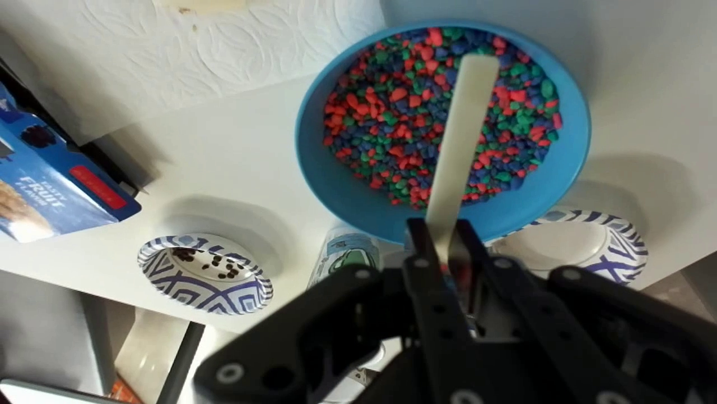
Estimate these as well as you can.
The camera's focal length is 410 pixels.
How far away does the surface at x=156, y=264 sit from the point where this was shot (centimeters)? Around 46 cm.
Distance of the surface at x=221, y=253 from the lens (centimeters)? Around 41 cm.
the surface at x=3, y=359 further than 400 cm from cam No.
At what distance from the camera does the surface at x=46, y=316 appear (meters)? Around 1.33 m.
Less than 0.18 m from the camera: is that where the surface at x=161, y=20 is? No.
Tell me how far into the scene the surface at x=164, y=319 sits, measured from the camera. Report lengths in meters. Around 2.57 m.
